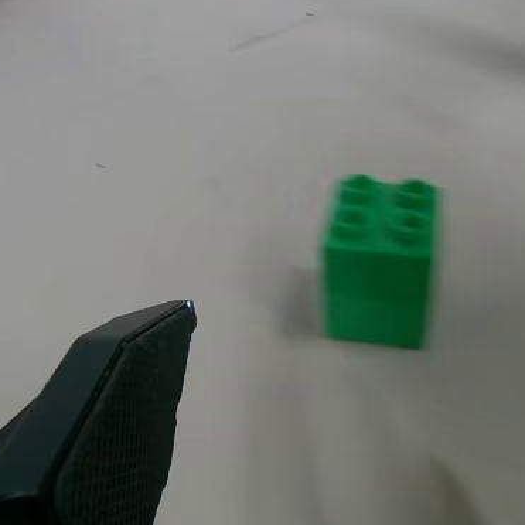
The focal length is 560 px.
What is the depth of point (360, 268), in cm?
14.6
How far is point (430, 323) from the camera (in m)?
0.172
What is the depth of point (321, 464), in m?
0.137
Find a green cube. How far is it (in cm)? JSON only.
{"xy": [382, 231], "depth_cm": 14.8}
